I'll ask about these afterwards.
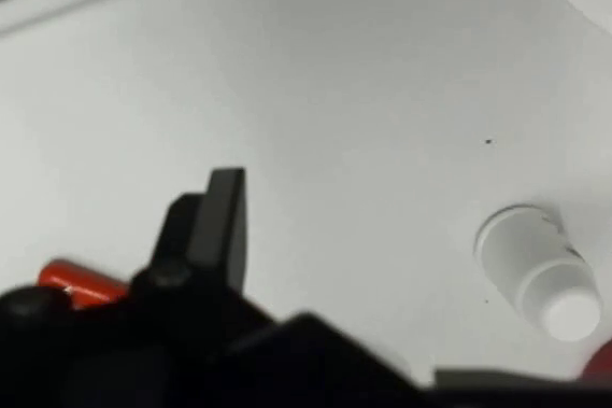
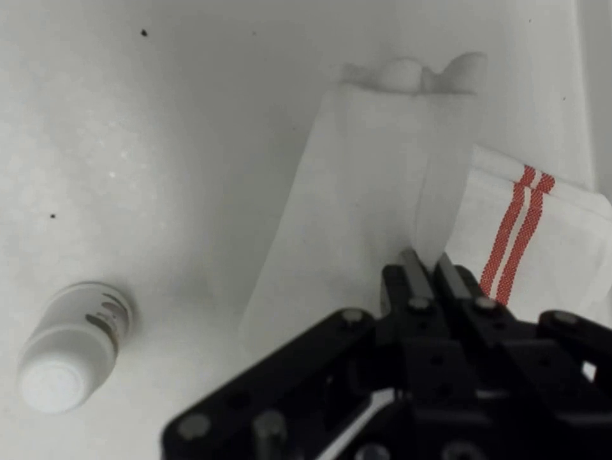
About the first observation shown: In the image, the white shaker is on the right.
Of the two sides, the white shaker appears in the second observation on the left.
